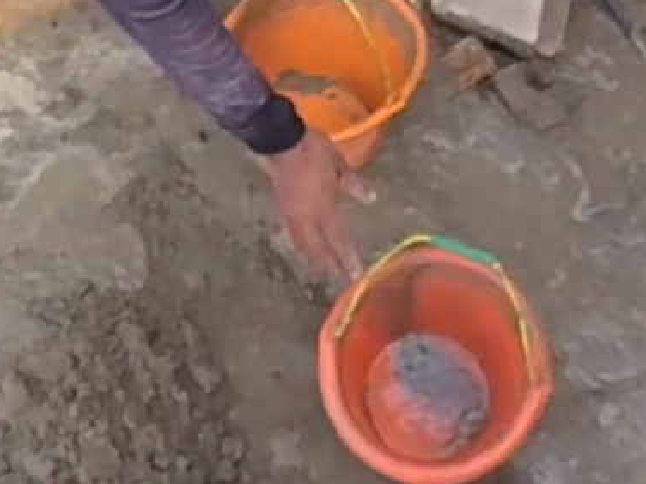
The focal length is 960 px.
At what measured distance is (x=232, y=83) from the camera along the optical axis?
0.925 meters

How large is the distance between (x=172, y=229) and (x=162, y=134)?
17.2 cm

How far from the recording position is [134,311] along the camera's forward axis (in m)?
1.386

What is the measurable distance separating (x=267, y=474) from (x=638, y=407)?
20.81 inches

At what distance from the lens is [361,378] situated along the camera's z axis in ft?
4.360

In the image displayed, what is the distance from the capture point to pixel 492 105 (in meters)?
1.561

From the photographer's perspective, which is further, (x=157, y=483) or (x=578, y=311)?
(x=578, y=311)

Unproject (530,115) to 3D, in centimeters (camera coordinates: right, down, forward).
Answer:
(33.9, -20.7, 154.5)

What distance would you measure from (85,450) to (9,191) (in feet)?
1.636

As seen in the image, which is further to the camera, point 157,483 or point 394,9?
point 394,9

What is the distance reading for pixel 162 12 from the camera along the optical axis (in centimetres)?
85.1

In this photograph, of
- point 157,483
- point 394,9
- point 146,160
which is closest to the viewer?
point 157,483

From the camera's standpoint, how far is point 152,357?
1.326 metres

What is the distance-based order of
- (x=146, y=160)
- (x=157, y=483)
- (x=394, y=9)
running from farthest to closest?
(x=146, y=160) → (x=394, y=9) → (x=157, y=483)

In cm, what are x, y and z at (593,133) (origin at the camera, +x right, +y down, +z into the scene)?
(43.7, -17.6, 152.4)

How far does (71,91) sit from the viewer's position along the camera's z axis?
1.606 meters

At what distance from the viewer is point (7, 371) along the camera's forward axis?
4.369 ft

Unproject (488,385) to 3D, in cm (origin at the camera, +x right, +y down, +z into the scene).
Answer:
(23.1, 19.9, 133.7)

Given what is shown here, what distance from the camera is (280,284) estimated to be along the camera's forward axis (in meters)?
1.452

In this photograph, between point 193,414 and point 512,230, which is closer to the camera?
point 193,414

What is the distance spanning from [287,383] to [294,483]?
0.140 metres

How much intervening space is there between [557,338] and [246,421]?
18.53 inches

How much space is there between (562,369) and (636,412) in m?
0.116
